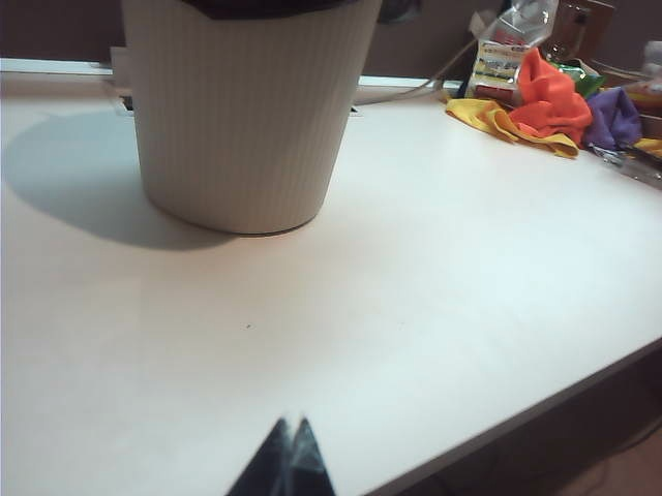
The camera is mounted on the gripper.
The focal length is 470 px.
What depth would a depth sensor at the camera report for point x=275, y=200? 43.1cm
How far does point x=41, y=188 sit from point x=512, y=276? 46.7cm
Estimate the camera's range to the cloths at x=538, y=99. 88.8cm
